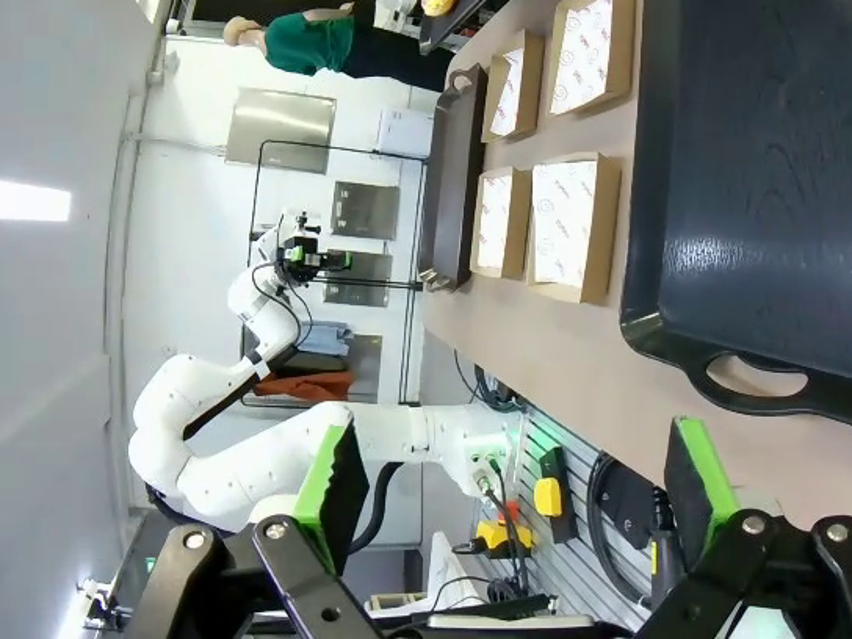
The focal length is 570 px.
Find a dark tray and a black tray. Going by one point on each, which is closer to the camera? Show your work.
Dark tray: at (456, 149), depth ≈ 98.8 cm
Black tray: at (801, 240), depth ≈ 31.5 cm
Comparison: 31.5 < 98.8
Closer: black tray
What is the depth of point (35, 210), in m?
2.001
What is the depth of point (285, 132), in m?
3.750
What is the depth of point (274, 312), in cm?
109.8
